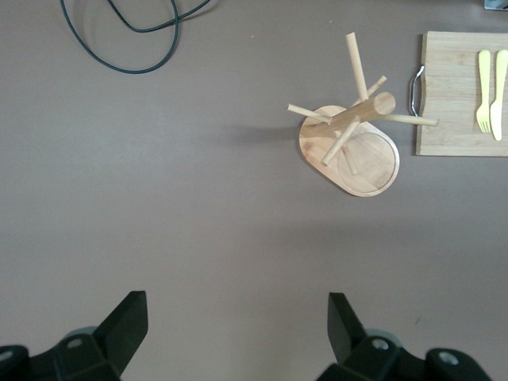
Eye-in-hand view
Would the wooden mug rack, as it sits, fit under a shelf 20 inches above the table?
Yep
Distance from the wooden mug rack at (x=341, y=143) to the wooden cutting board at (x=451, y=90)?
15.6 inches
